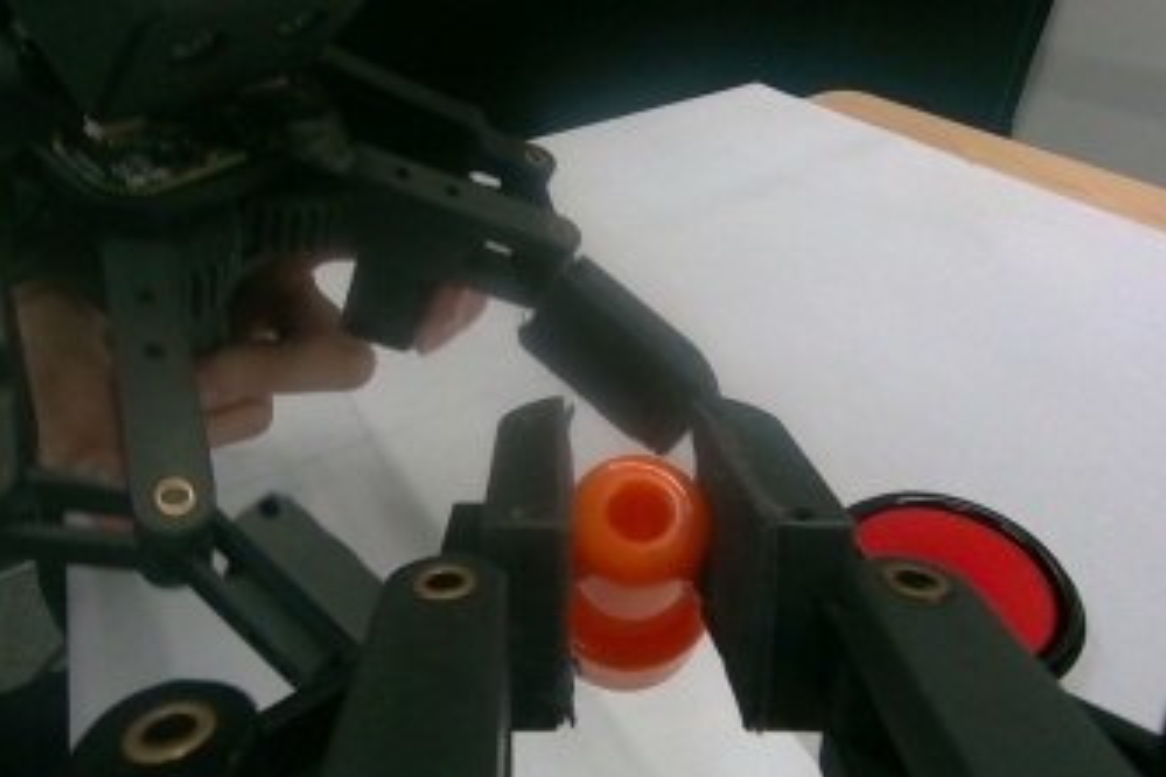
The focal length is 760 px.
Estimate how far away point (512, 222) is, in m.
0.147
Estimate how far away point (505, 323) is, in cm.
34.8
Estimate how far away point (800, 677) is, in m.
0.077
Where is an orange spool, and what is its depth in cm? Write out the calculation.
Location: (642, 519)
Opposite edges: (637, 688), (644, 457)
Size in pixels = sqrt((644 - 637)^2 + (688 - 457)^2) = 231 px
True size ≈ 2.9 cm
Depth = focal length * true size / size in pixels = 760 * 2.9 / 231 = 9.5 cm
